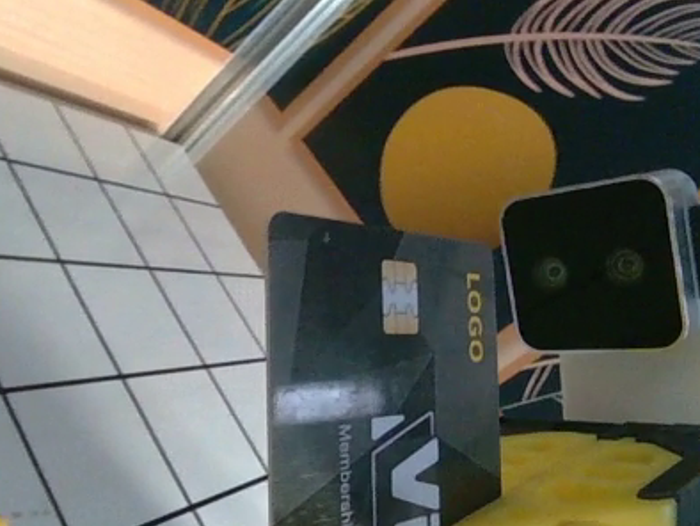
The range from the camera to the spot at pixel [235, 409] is 55 cm.
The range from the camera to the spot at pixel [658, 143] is 68 cm.
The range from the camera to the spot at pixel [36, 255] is 47 cm.
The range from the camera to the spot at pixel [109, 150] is 67 cm.
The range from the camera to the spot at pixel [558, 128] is 72 cm.
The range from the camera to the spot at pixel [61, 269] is 49 cm.
